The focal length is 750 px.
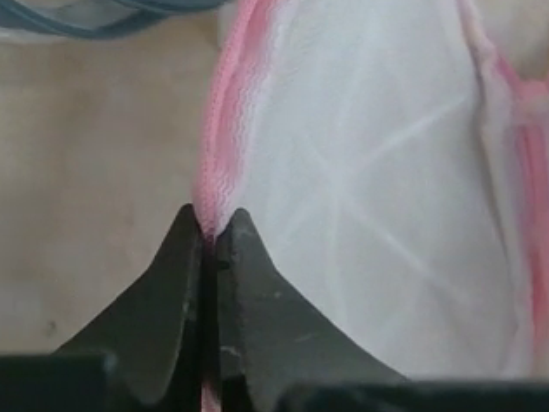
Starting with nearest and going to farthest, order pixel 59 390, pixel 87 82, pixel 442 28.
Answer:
pixel 59 390
pixel 87 82
pixel 442 28

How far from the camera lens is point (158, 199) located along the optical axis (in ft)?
0.65

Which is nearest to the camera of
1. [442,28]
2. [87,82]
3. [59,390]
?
[59,390]

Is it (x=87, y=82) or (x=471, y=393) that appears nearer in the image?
(x=471, y=393)

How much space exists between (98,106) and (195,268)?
92 millimetres

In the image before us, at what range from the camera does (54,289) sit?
7.30 inches

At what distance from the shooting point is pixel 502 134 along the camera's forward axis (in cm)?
24.3

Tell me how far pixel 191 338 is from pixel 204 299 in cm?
1.9

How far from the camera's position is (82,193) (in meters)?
0.19

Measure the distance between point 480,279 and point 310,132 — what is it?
0.08 m

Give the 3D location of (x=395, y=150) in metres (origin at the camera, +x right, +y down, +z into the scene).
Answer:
(0.034, -0.016, 0.220)

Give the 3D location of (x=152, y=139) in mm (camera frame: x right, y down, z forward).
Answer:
(-33, -18, 197)

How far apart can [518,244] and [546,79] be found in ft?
0.21

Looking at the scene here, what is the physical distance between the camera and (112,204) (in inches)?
7.56

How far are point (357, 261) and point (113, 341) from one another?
13.6cm

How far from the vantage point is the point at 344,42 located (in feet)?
0.64

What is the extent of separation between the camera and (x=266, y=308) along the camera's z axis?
0.10 m

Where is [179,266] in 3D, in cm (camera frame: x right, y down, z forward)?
(-1.4, 0.9, 11.1)

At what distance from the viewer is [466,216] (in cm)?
23.8

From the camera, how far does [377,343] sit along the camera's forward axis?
221 millimetres

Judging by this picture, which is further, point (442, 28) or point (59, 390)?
point (442, 28)

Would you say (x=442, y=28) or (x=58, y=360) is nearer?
(x=58, y=360)

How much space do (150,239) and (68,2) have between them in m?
0.07
